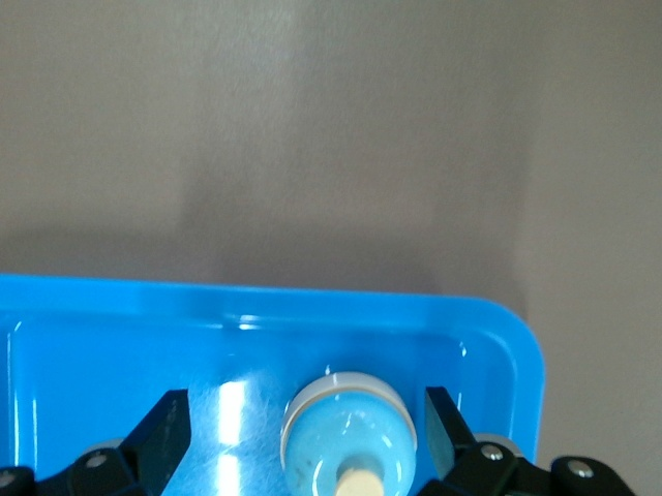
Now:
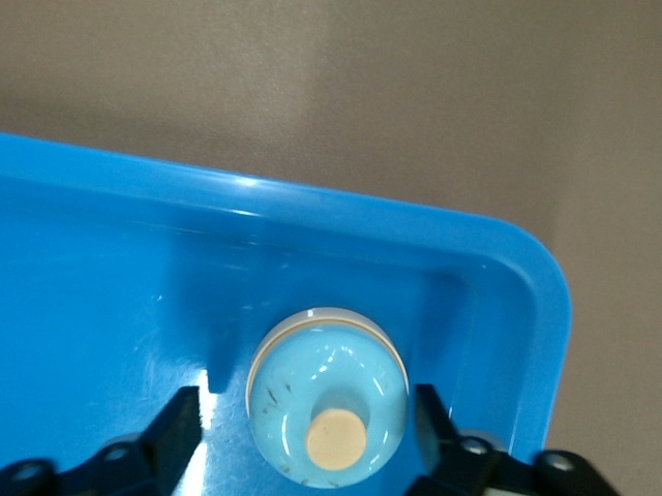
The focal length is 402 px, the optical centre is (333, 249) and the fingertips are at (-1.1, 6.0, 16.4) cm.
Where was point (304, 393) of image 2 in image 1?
[329, 456]
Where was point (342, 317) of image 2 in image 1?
[354, 381]
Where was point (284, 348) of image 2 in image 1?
[310, 416]
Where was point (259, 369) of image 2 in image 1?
[291, 434]
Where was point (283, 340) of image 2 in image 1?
[308, 408]
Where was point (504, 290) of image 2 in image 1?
[487, 349]
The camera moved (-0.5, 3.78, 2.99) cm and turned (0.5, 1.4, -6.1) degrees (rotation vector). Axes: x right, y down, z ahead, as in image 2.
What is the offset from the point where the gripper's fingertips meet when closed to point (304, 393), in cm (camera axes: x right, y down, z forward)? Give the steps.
In image 1: (329, 456)
Lens distortion: small
With the camera's turn undone = (329, 456) rotated by (-0.5, -1.4, 6.1) degrees = (297, 459)
Disparity in y = 459 − 393 = 66 px
Pixels from centre = 459 − 249 = 210 px
Depth = (focal length × move down − pixels from centre × move ahead) / disparity = (402 × 3.78 − 210 × 2.99) / 66 = (1519.56 − 627.9) / 66 = 891.66 / 66 = 13.5 cm
Right of the camera = (x − centre x) × depth / focal length = (304 − 333) × 13.5 / 402 = -1.0 cm
Down from the camera = (y − centre y) × depth / focal length = (393 − 249) × 13.5 / 402 = 4.8 cm
Offset = (right, down, depth) − fingertips = (-1.0, 4.8, 13.5) − (-1.1, 6.0, 16.4) = (0.1, -1.2, -2.9) cm
Between the fingers? maybe
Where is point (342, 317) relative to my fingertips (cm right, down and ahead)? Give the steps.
In image 1: (354, 381)
Lens distortion: small
With the camera's turn undone = (354, 381) rotated by (-0.5, -1.4, 6.1) degrees = (330, 386)
Disparity in y = 386 − 317 = 69 px
Pixels from centre = 386 − 249 = 137 px
Depth = (focal length × move down − pixels from centre × move ahead) / disparity = (402 × 3.78 − 137 × 2.99) / 69 = (1519.56 − 409.63) / 69 = 1109.93 / 69 = 16.1 cm
Right of the camera = (x − centre x) × depth / focal length = (342 − 333) × 16.1 / 402 = 0.4 cm
Down from the camera = (y − centre y) × depth / focal length = (317 − 249) × 16.1 / 402 = 2.7 cm
Offset = (right, down, depth) − fingertips = (0.4, 2.7, 16.1) − (-1.1, 6.0, 16.4) = (1.5, -3.3, -0.3) cm
Between the fingers? no
